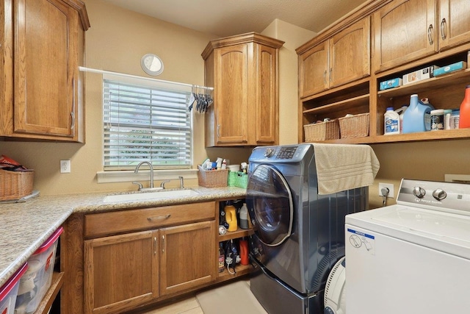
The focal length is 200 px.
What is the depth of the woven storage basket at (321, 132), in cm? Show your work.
Endpoints: (303, 133), (339, 128)
Physical size ~ 35.6 cm
Apparent size = sqrt((339 - 303)**2 + (133 - 128)**2) = 36 px
Depth = focal length * physical size / apparent size = 200 * 35.6 / 36 = 197.8 cm
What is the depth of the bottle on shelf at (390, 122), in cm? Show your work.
Endpoints: (392, 107), (391, 134)
Physical size ~ 20.9 cm
Apparent size = sqrt((392 - 391)**2 + (134 - 107)**2) = 27 px
Depth = focal length * physical size / apparent size = 200 * 20.9 / 27 = 154.8 cm
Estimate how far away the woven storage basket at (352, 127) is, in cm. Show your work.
Endpoints: (339, 125), (369, 125)
Physical size ~ 26.5 cm
Apparent size = 369 - 339 = 30 px
Depth = focal length * physical size / apparent size = 200 * 26.5 / 30 = 176.7 cm
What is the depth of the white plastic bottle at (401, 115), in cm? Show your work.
Endpoints: (406, 105), (400, 133)
Physical size ~ 21.2 cm
Apparent size = sqrt((406 - 400)**2 + (133 - 105)**2) = 29 px
Depth = focal length * physical size / apparent size = 200 * 21.2 / 29 = 146.2 cm
